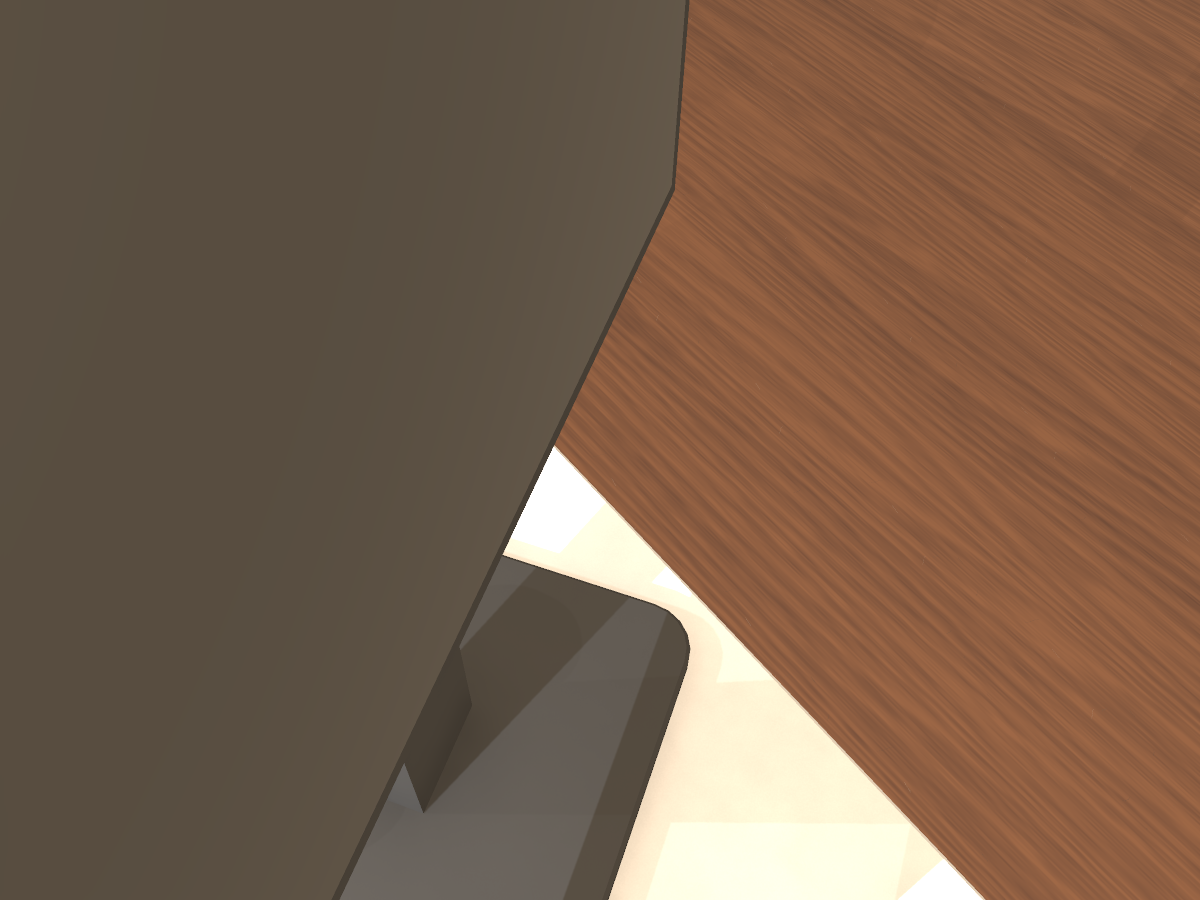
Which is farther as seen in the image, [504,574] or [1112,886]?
[1112,886]

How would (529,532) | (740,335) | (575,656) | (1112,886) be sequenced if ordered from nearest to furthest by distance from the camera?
(575,656), (529,532), (1112,886), (740,335)

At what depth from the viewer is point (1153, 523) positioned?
1.420 meters

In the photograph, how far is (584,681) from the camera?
1.808ft

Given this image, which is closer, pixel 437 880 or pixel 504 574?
pixel 437 880

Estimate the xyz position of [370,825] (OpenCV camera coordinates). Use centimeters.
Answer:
(-8.2, 13.5, 40.8)

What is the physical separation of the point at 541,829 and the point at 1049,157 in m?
1.632

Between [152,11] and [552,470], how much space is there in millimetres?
468

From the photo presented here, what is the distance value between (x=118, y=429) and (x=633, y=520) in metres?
1.231

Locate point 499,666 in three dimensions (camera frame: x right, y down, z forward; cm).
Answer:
(-4.9, 10.6, 55.5)

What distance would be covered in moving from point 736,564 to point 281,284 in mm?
1182

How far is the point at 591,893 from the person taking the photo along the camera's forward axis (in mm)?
494

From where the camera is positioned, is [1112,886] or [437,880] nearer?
[437,880]

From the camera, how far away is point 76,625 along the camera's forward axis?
0.662 feet

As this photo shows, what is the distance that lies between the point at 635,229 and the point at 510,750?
0.253 m

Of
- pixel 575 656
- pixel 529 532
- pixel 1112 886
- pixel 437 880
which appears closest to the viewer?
pixel 437 880

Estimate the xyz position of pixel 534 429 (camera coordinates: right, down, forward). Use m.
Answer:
(-0.027, -0.008, 0.468)

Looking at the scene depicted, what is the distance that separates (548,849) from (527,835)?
0.011 meters

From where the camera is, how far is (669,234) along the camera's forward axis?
1.710 m

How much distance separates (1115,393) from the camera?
153.9 cm

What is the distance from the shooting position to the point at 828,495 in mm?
1441

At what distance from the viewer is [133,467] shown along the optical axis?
20.5cm

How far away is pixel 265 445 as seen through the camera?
25.0 centimetres
